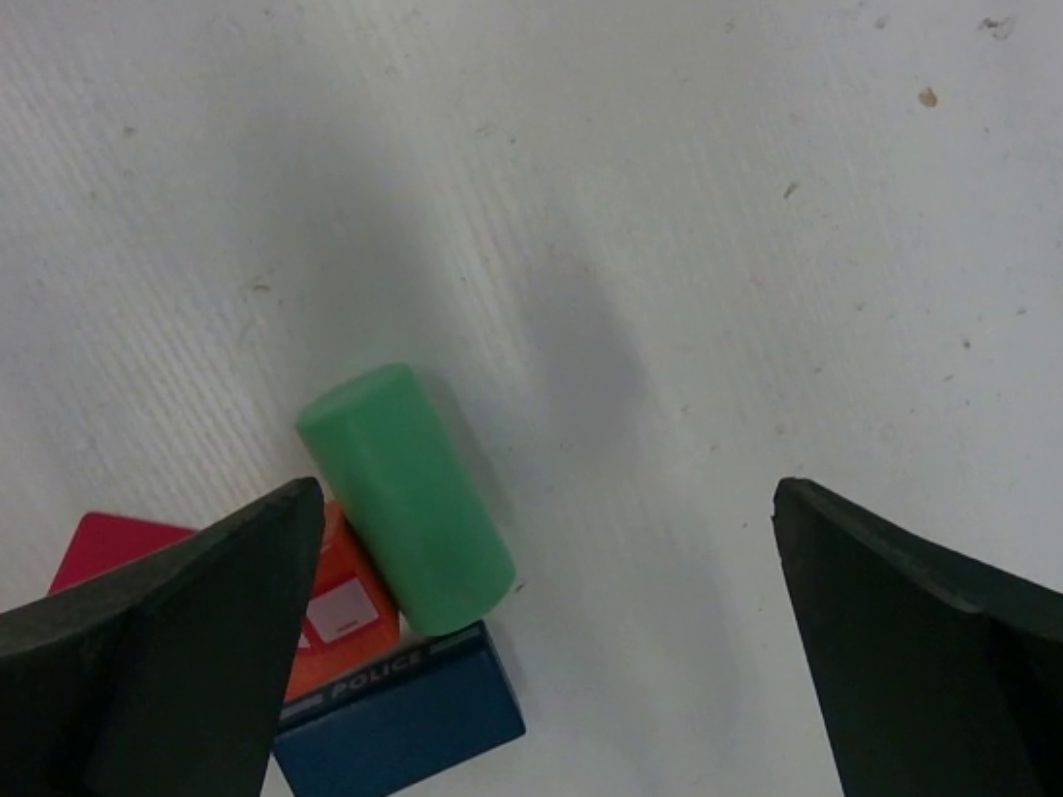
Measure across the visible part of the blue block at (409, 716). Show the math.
True size ≈ 6.0 cm
Edge pixels: (283, 773), (505, 674)
Size in the image = √((505 - 283)² + (773 - 674)²) = 243 px
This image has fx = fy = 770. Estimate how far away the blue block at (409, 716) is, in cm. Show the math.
Distance from the camera = focal length × true size / size in the image = 770 × 6.0 / 243 = 19.0 cm
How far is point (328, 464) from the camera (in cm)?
16.7
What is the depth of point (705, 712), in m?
0.227
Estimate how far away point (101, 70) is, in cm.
16.8
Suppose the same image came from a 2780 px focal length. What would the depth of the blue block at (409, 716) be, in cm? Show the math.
Distance from the camera = focal length × true size / size in the image = 2780 × 6.0 / 243 = 68.6 cm
